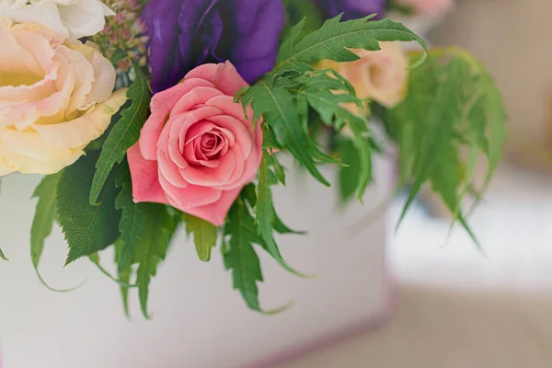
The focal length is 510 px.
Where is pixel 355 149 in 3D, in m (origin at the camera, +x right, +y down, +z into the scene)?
(0.06, -0.03, 0.38)

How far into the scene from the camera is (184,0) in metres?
0.23

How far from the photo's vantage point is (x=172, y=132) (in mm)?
216

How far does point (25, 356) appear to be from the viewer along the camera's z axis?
28 cm

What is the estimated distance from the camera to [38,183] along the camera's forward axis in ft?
0.88

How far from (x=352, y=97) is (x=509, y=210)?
0.67 m

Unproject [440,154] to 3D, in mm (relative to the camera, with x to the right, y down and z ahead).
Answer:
(105, -19, 330)

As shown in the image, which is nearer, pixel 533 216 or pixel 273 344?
pixel 273 344

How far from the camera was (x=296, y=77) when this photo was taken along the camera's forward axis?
232mm

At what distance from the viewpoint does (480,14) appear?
135 centimetres

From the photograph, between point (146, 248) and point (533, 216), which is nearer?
point (146, 248)

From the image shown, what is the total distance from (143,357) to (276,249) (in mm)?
142

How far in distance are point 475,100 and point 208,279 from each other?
208 mm

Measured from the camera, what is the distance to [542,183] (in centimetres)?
95

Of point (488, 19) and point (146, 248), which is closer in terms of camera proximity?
point (146, 248)

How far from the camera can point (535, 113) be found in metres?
1.28

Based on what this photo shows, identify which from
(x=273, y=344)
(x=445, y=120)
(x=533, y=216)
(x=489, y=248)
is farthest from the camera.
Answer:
(x=533, y=216)

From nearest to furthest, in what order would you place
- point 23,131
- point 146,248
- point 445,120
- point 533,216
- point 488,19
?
point 23,131, point 146,248, point 445,120, point 533,216, point 488,19

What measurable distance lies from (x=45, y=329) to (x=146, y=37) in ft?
0.55

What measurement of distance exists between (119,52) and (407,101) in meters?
0.22

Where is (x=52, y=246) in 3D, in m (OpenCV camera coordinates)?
(-0.12, 0.03, 0.28)

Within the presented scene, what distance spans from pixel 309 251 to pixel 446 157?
0.40 ft

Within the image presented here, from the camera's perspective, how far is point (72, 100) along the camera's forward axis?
0.21 m
